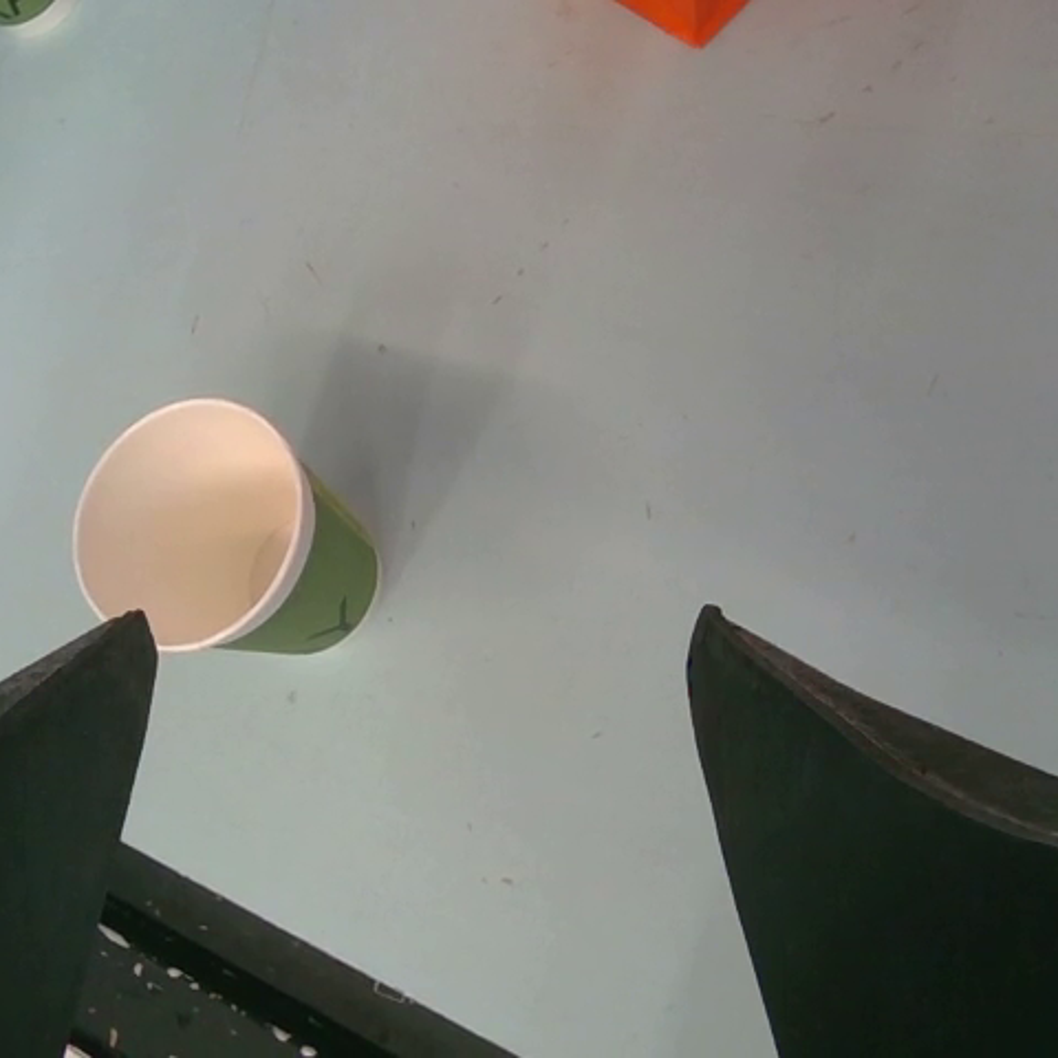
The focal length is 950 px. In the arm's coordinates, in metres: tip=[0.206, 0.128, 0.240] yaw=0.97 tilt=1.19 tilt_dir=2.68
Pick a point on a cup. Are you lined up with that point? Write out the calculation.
Cup: at (223, 541)
Where the gripper would land if it went straight down: (618, 729)
Error right in the picture ~ -0.158 m
Error up in the picture ~ 0.080 m
Picture right, in the arm's axes = (cos(yaw), sin(yaw)) = (cos(0.97), sin(0.97)) = (0.565, 0.825)
Picture up, in the arm's axes = (-sin(yaw), cos(yaw)) = (-0.825, 0.565)
Move = error right * picture right + error up * picture up = -0.158 * (0.565, 0.825) + 0.080 * (-0.825, 0.565) = (-0.155, -0.085) m
New position = tip + move = (0.206, 0.128) + (-0.155, -0.085) = (0.051, 0.043) m
Length of the move = sqrt((-0.155)**2 + (-0.085)**2) = 0.177 m
Lined up (within 0.02 m)? 0.177 >= 0.02, so no
